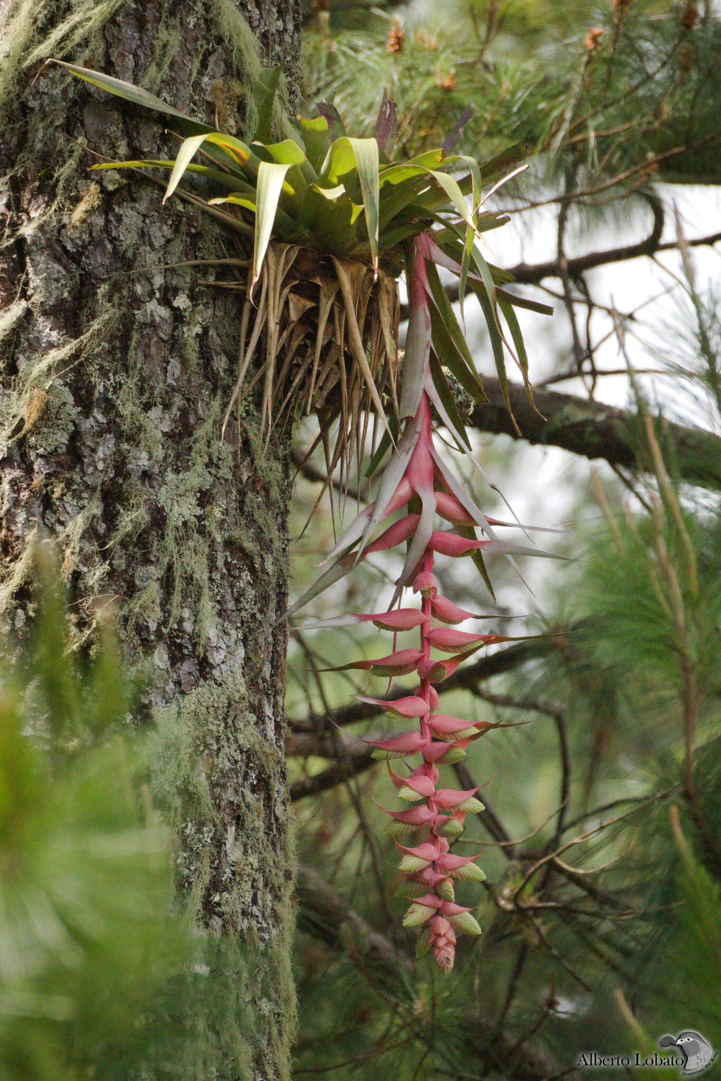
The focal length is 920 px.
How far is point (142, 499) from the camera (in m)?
0.882
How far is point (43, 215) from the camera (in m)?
0.880
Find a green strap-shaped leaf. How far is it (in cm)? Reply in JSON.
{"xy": [131, 94], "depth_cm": 85.9}
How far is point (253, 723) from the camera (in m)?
0.927
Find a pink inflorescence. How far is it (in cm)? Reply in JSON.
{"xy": [415, 575], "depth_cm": 90.5}
